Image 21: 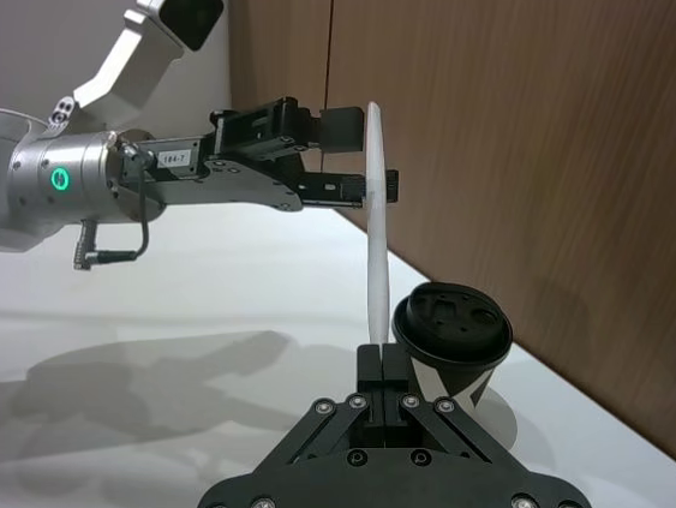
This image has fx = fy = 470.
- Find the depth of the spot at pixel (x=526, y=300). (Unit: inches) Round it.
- 18 inches
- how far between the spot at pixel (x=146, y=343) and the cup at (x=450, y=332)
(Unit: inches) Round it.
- 12 inches
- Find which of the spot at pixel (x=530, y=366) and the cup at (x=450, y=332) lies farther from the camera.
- the spot at pixel (x=530, y=366)
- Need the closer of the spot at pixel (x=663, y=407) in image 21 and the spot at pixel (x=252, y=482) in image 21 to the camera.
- the spot at pixel (x=252, y=482) in image 21
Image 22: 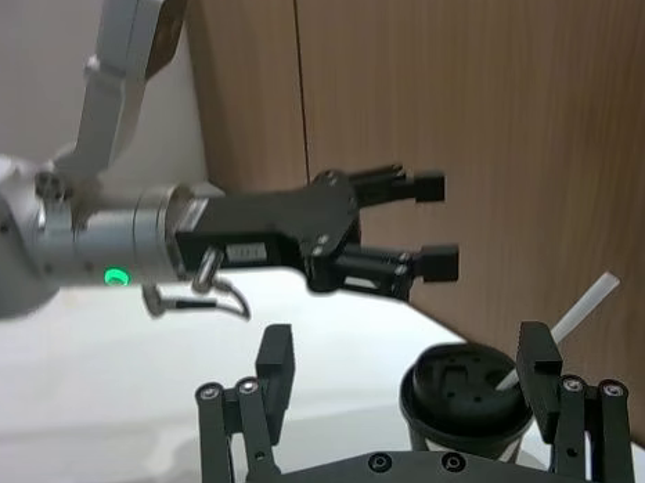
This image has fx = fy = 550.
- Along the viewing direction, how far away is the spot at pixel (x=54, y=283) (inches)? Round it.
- 13 inches
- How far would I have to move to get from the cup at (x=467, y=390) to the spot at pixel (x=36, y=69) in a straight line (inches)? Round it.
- 32 inches
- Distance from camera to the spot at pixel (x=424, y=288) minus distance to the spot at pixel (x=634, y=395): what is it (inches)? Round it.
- 7 inches
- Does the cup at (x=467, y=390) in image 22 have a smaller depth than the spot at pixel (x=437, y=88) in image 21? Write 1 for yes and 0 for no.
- 1
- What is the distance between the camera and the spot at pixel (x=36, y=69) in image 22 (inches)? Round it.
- 33 inches
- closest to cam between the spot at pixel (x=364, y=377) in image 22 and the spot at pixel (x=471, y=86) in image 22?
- the spot at pixel (x=471, y=86) in image 22
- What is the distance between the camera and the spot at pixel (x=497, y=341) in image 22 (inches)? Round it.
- 21 inches
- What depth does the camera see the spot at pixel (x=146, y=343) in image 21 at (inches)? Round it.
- 18 inches
